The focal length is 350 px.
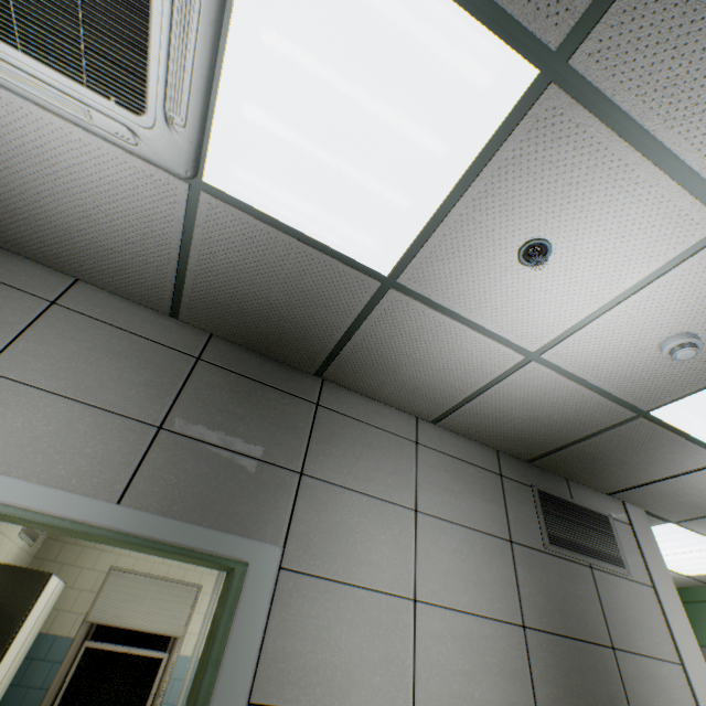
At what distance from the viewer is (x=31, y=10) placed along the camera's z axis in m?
1.15

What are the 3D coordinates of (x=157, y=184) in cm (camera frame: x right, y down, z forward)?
(-89, -76, 160)

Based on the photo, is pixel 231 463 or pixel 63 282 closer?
pixel 231 463

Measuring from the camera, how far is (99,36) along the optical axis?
1.17 m

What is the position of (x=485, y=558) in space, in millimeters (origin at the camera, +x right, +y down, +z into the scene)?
(886, 1371, 2352)

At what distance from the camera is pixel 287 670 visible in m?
1.57

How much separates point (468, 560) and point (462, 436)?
91 cm

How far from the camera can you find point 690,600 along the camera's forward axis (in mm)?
5152

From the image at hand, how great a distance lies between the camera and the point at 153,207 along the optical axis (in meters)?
1.69

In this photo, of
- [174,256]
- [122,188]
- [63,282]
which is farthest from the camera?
[63,282]

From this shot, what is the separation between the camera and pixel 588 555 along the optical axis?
2.79m

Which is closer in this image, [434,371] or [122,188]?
[122,188]

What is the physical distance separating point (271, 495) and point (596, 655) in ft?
7.92

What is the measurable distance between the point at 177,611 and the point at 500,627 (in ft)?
16.9

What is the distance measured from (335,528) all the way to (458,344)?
1280 millimetres

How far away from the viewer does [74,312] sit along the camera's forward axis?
2.00m

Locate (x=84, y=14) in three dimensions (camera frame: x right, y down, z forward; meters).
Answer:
(-0.87, -1.09, 1.14)

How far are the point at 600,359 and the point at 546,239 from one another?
93 centimetres

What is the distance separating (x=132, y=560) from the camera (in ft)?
17.6

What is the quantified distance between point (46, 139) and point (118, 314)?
918 millimetres

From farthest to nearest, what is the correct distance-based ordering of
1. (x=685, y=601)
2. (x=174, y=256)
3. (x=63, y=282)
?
1. (x=685, y=601)
2. (x=63, y=282)
3. (x=174, y=256)

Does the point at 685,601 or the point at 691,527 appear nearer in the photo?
the point at 691,527

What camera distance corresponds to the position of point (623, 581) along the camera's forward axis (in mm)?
2822
